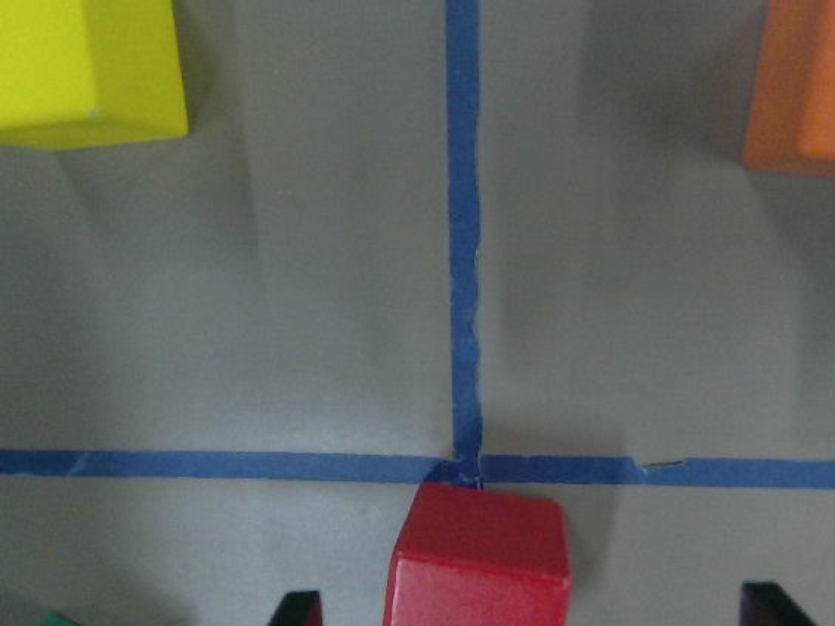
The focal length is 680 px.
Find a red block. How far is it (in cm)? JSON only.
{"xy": [481, 579], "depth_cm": 18.2}
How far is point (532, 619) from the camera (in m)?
0.183
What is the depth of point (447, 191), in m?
0.211
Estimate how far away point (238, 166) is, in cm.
21.4
